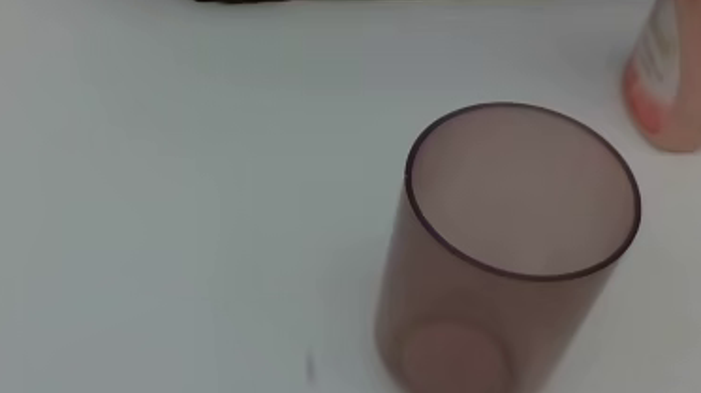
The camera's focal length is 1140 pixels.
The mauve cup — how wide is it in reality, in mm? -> roughly 65 mm
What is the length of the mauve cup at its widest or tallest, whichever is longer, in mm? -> roughly 105 mm
